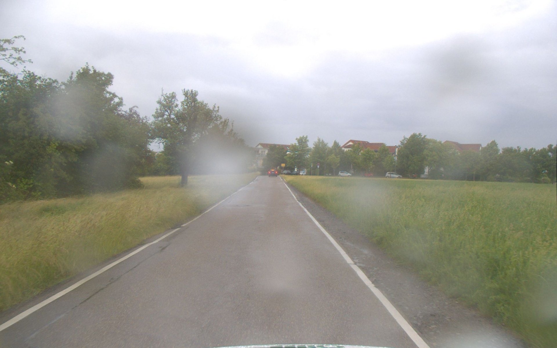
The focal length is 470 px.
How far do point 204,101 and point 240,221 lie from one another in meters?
27.8

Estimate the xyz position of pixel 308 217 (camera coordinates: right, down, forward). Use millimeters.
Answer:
(915, 1554, 16604)

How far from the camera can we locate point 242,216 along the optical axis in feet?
56.5

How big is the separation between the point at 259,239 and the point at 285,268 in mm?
3253

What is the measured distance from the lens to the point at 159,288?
6387 millimetres

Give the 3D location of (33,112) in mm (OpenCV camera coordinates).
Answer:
(-13211, -2948, 24831)

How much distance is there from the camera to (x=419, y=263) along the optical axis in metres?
8.10

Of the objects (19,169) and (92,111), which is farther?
(92,111)

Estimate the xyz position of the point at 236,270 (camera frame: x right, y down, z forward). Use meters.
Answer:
(-0.74, 1.52, 7.52)

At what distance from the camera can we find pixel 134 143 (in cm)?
3552

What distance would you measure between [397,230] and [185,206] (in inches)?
382

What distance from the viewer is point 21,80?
84.6 feet

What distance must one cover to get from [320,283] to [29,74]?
2587 cm

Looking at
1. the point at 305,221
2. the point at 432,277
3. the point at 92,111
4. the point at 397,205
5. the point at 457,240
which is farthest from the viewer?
the point at 92,111

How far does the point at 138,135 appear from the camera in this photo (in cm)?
3533

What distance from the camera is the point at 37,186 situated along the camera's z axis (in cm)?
2396

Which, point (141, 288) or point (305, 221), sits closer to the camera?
point (141, 288)

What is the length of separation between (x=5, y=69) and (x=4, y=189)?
658 cm

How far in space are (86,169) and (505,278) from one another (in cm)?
3103

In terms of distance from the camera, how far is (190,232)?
40.6 ft

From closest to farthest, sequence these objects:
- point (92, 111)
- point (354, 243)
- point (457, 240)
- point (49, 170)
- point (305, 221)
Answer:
point (457, 240) → point (354, 243) → point (305, 221) → point (49, 170) → point (92, 111)

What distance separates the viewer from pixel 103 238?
881 centimetres

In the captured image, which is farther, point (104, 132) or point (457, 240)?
point (104, 132)
